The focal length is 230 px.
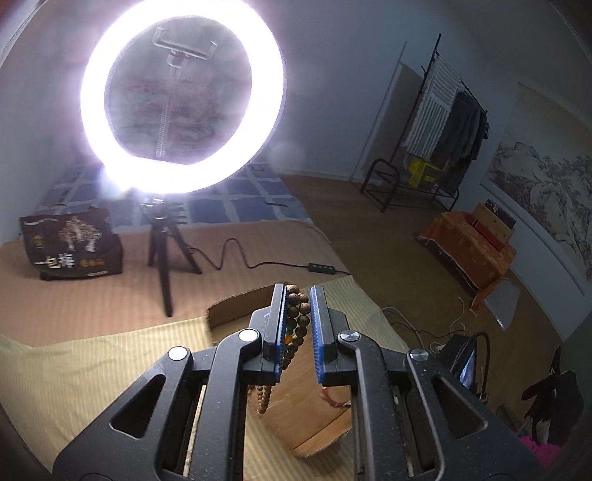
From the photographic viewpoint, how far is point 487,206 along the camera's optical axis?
1346 mm

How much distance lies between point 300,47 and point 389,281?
1620mm

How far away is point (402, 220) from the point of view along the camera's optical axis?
1.82m

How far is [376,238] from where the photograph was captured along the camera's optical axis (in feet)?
4.72

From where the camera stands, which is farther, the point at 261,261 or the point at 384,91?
the point at 384,91

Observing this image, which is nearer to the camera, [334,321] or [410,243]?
[334,321]

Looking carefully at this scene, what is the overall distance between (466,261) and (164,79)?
1.71m

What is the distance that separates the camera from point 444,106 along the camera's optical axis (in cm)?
148.7

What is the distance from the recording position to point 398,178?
1637 millimetres

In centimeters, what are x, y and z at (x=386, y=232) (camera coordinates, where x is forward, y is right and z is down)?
(154.2, 64.1, -0.4)

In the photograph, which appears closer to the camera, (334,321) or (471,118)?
(334,321)

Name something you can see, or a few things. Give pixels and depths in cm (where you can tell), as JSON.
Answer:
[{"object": "clothes rack", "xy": [436, 129], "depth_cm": 162.3}, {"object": "lit ring light", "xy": [182, 95]}, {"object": "black tripod", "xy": [162, 255], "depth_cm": 31.1}, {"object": "dark printed bag", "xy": [72, 243]}]

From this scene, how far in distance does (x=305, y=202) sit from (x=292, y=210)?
0.82m

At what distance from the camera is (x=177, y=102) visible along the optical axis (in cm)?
19.9

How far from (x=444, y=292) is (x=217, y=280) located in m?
1.33

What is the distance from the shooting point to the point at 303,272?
0.53 meters

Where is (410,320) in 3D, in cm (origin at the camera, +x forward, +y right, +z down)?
(92.1, 53.8, 41.2)

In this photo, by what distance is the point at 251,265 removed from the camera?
19.55 inches
